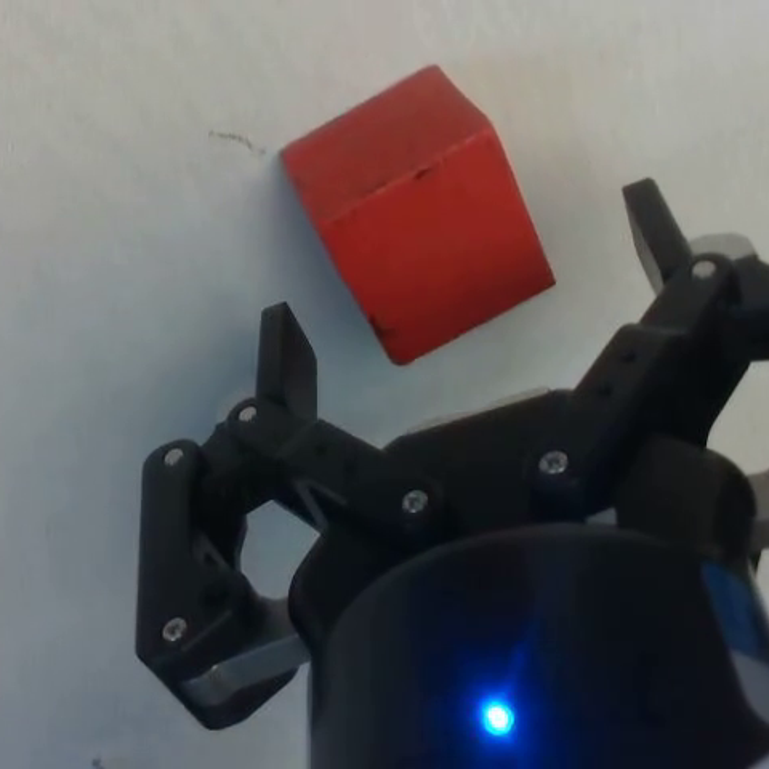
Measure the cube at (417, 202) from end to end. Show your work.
True size: about 6.7 cm
Opposite edges: (363, 102), (481, 322)
Apparent size = sqrt((481 - 363)^2 + (322 - 102)^2) = 250 px
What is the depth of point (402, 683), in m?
0.113
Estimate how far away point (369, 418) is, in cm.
32.8
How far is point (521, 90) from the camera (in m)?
0.273
